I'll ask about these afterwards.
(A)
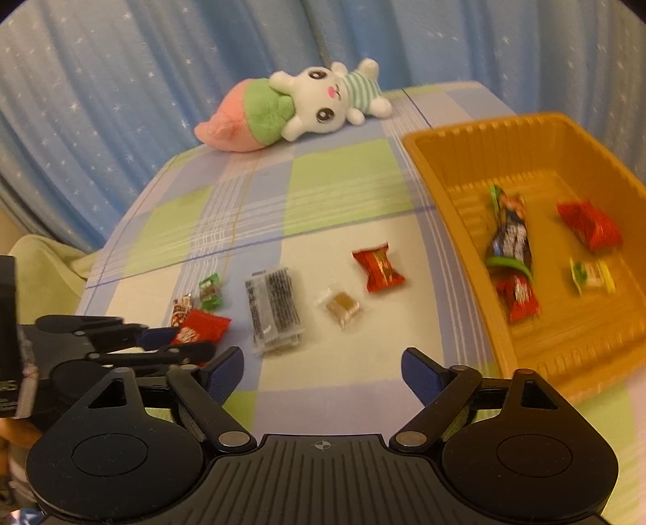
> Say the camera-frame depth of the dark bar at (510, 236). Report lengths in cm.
Roughly 22 cm.
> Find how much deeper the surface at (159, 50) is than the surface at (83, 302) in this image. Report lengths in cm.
Roughly 9 cm.
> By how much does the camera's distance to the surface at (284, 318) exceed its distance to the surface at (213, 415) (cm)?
Roughly 18 cm.
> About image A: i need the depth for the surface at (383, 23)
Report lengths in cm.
Roughly 50 cm.
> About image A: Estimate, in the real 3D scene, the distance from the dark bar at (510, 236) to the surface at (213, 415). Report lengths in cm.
Roughly 25 cm.
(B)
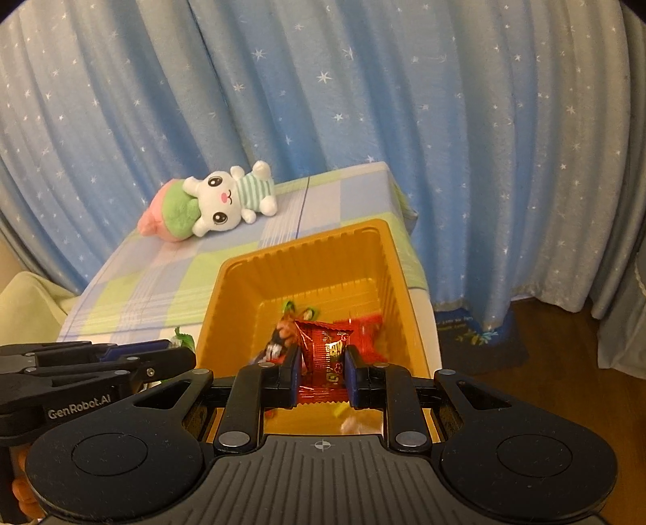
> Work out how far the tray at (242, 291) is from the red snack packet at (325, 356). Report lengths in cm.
Roughly 27 cm.
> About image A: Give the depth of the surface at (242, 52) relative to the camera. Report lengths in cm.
Roughly 59 cm.
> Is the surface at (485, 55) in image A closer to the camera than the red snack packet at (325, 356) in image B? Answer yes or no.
No.
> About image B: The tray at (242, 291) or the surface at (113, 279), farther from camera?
The surface at (113, 279).
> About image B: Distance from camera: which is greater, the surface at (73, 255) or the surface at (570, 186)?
The surface at (73, 255).
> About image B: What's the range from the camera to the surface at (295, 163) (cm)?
Roughly 79 cm.
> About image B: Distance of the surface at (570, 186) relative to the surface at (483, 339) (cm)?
Roughly 66 cm.
